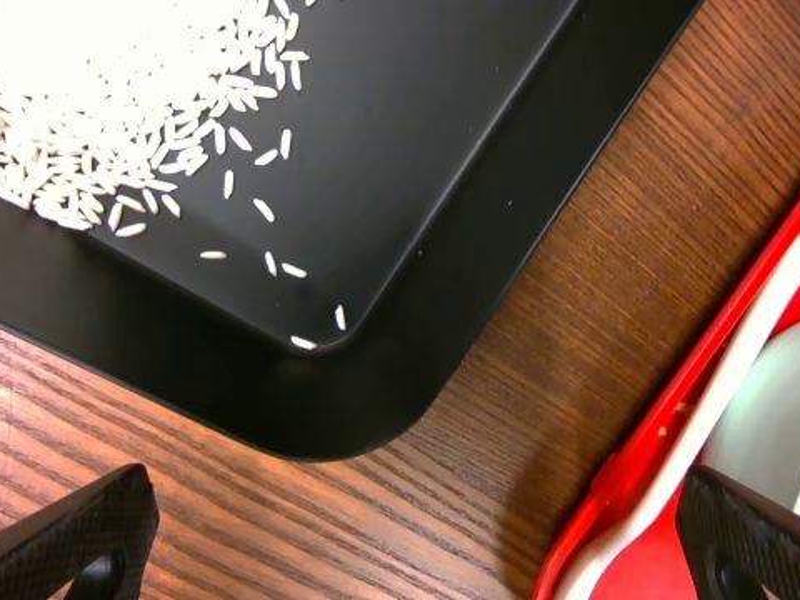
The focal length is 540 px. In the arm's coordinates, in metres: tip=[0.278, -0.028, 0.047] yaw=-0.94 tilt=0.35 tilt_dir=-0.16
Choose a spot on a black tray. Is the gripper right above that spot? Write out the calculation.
Black tray: at (314, 407)
Going straight down, the gripper lands at: (397, 450)
Error right in the image ≈ -0.016 m
Error up in the image ≈ 0.003 m
Image right, in the arm's axes = (cos(yaw), sin(yaw)) = (cos(-0.94), sin(-0.94)) = (0.590, -0.808)
Image up, in the arm's axes = (-sin(yaw), cos(yaw)) = (0.808, 0.590)
Move = error right * image right + error up * image up = -0.016 * (0.590, -0.808) + 0.003 * (0.808, 0.590) = (-0.007, 0.015) m
New position = tip + move = (0.278, -0.028) + (-0.007, 0.015) = (0.271, -0.013) m
Length of the move = sqrt((-0.007)^2 + 0.015^2) = 0.017 m
Lined up (within 0.02 m)? 0.017 < 0.02, so yes
